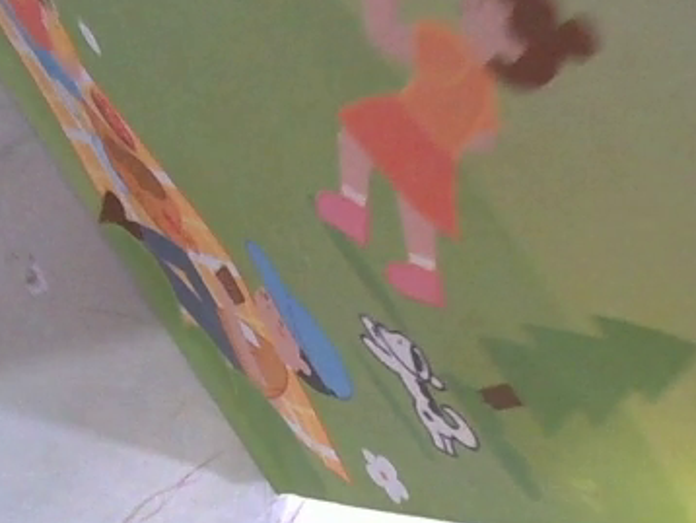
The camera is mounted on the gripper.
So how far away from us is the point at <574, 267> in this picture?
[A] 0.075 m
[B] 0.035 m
[A]
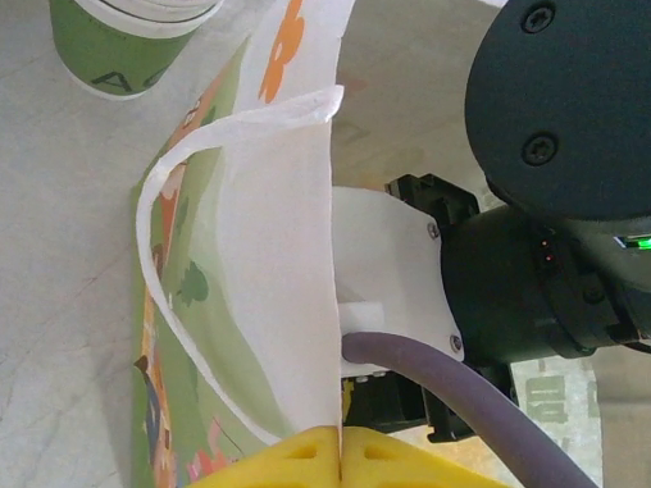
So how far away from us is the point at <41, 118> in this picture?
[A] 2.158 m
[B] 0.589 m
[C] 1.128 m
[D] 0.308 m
[D]
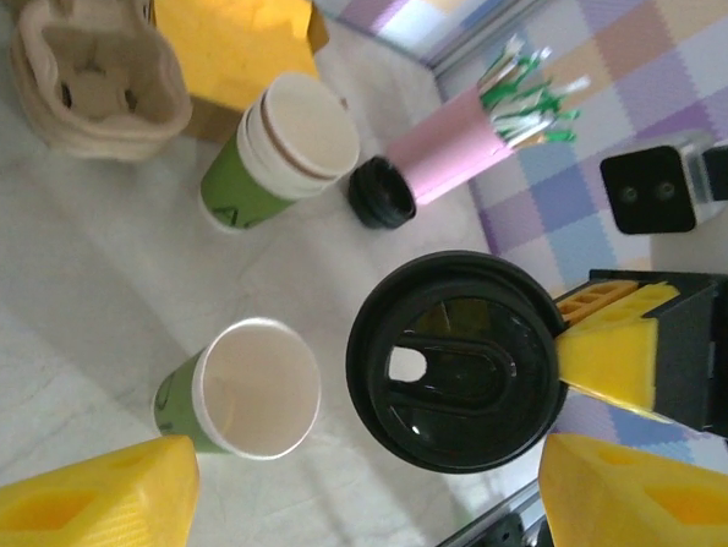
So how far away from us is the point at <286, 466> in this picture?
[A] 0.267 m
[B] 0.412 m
[B]
